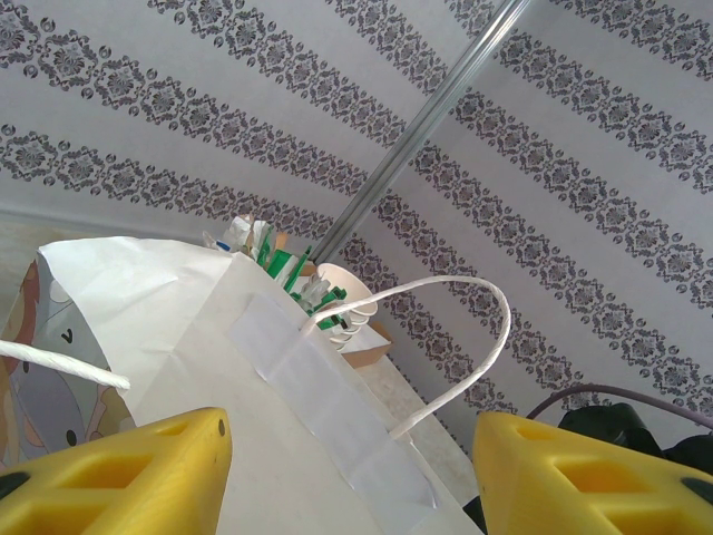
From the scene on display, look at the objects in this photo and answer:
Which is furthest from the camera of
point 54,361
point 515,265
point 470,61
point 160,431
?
point 470,61

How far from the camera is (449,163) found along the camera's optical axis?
920mm

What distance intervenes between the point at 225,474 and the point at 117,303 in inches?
6.46

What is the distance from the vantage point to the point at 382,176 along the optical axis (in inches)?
39.10

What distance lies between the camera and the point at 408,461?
22.4cm

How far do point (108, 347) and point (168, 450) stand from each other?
0.21 metres

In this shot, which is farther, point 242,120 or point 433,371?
point 433,371

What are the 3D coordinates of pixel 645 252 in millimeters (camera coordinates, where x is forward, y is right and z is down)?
(710, 485, -31)

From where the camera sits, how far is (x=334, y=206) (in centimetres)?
100.2

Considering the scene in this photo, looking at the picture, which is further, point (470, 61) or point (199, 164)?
point (470, 61)

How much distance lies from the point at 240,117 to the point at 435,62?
1.368 feet

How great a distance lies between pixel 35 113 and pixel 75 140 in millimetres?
55

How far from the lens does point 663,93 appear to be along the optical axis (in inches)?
27.96

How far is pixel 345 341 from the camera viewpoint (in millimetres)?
550

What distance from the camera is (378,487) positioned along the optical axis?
23.4 centimetres

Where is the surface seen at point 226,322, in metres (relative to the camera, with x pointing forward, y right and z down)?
(0.273, -0.076, 0.032)

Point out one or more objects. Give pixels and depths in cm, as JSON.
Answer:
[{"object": "white paper bag", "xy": [224, 389], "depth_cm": 27.3}]

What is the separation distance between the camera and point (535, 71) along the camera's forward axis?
0.83 metres
